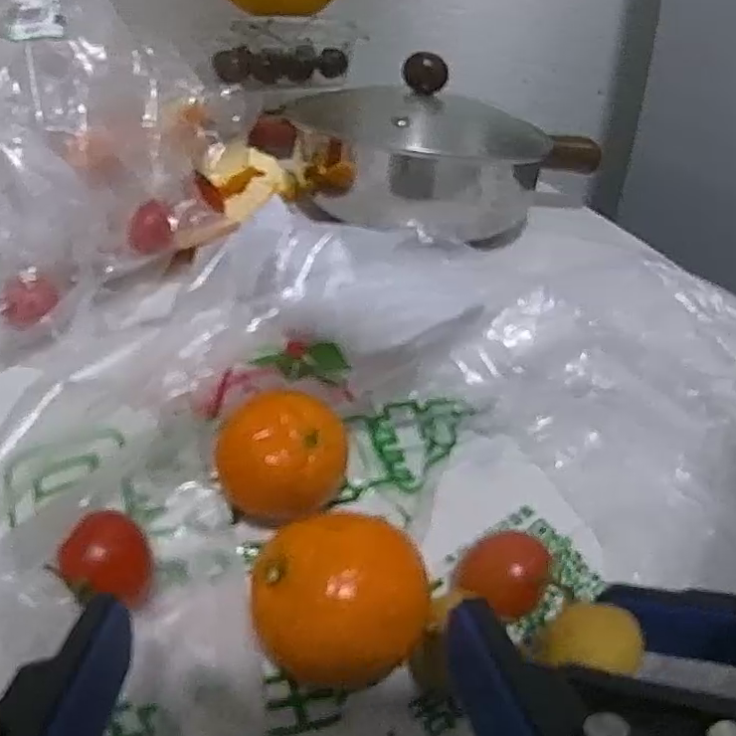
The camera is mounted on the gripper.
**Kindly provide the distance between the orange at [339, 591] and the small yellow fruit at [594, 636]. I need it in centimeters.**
6.3cm

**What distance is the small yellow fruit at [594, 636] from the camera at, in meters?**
0.128m

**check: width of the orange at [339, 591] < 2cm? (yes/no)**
no

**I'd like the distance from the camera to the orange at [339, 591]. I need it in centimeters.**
13.3cm

